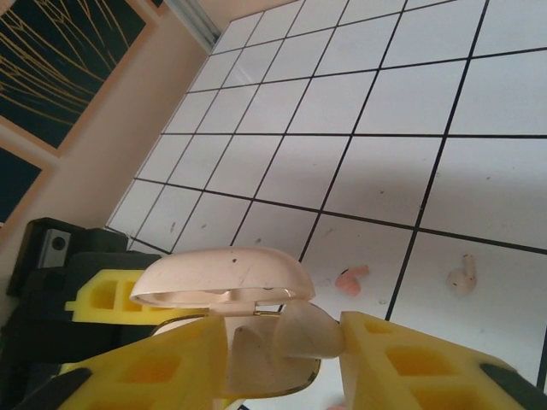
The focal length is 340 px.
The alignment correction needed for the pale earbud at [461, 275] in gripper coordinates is 142 millimeters right and 89 millimeters down.
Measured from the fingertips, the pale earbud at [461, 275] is 219 millimeters away.
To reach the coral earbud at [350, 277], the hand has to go right.
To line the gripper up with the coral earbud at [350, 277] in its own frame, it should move 66 millimeters right and 116 millimeters down.
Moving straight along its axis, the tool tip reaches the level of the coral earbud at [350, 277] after 173 millimeters.
